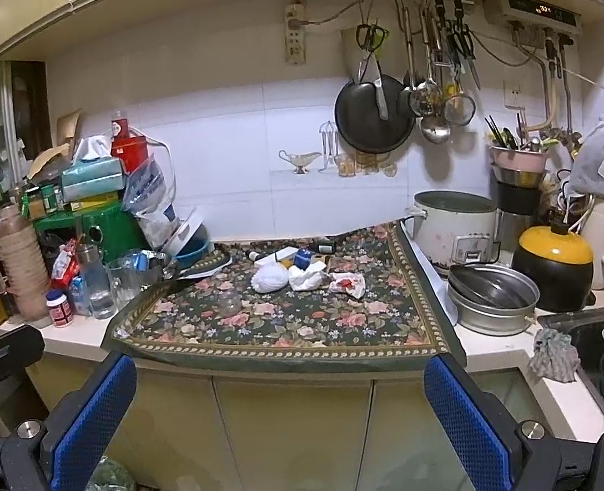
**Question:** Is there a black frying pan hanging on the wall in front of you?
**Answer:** Yes, there is.

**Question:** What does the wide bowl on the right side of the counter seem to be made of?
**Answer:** It seems to be made of shiny metal, probably stainless steel.

**Question:** Does the tissue at [347, 284] or point [376, 229] sit farther from the camera?
**Answer:** point [376, 229]

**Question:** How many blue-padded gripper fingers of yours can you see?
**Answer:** Two

